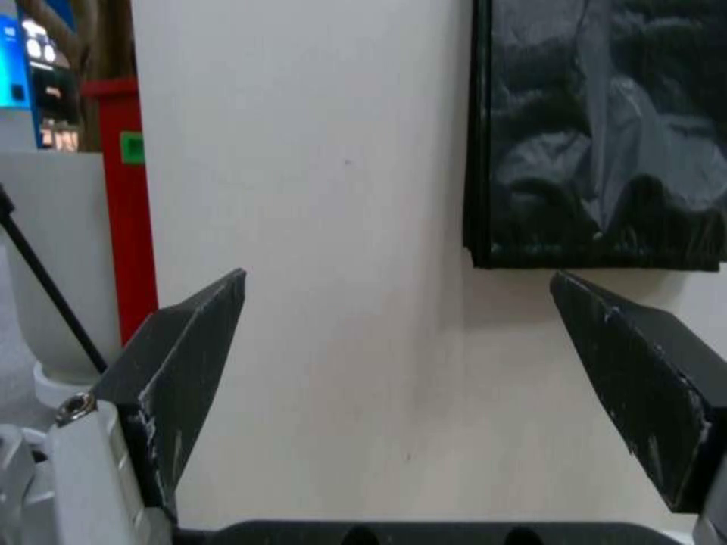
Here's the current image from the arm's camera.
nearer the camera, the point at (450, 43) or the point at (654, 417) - The point at (654, 417).
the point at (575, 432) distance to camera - 533 millimetres.
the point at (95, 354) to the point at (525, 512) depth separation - 204 millimetres.
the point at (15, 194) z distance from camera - 703 millimetres.
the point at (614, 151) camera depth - 397 millimetres.
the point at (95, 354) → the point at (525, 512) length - 842 millimetres.
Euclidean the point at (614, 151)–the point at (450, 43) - 204 millimetres.
